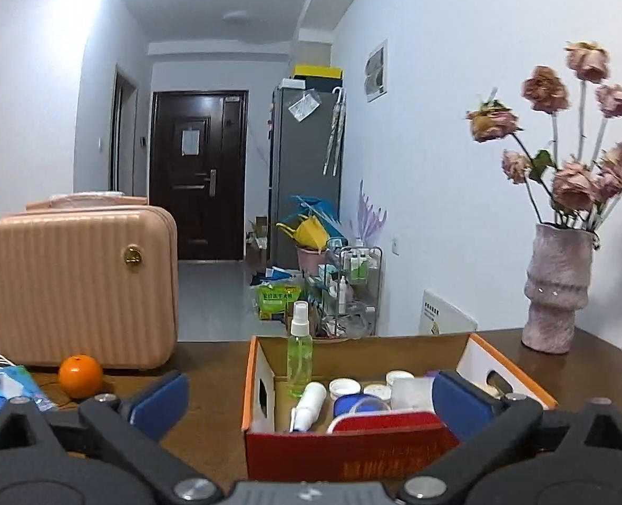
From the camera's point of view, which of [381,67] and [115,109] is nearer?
[381,67]

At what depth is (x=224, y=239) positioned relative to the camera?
191.21 inches

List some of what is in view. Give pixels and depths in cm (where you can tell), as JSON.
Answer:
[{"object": "red cardboard box", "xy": [351, 453], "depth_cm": 31.7}, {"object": "pink suitcase", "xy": [82, 284], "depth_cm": 47.5}, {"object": "blue tissue pack", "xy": [0, 397]}, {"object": "red lint brush", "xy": [382, 422]}, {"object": "green spray bottle", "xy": [299, 358], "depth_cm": 48.6}]

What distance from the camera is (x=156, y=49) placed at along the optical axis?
13.152 feet

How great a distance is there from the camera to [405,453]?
12.75 inches

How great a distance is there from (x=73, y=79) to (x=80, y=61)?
0.460ft

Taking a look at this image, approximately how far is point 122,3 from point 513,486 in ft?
13.021

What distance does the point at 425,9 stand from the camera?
5.151 ft

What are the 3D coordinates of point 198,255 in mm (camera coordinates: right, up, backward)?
(-1403, -24, -4812)

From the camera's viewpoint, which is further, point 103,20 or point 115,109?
point 115,109

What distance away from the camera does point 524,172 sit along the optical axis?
0.654m

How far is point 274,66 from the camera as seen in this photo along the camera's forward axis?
4551 mm

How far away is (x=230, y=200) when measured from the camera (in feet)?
15.696

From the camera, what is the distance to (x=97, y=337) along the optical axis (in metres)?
0.492

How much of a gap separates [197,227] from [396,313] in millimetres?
3381

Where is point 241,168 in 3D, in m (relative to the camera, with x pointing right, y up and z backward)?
(-0.851, 1.045, -4.743)

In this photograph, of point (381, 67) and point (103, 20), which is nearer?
point (381, 67)

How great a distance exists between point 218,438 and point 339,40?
3499mm
